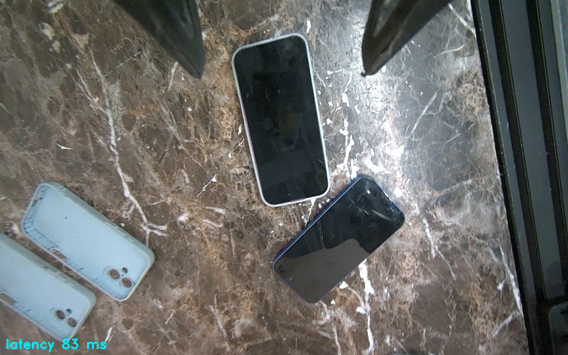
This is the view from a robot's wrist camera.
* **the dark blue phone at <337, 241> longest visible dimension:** 14.5 centimeters
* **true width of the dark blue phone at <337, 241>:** 7.3 centimeters
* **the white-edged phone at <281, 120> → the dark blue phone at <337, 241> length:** 13.6 centimeters
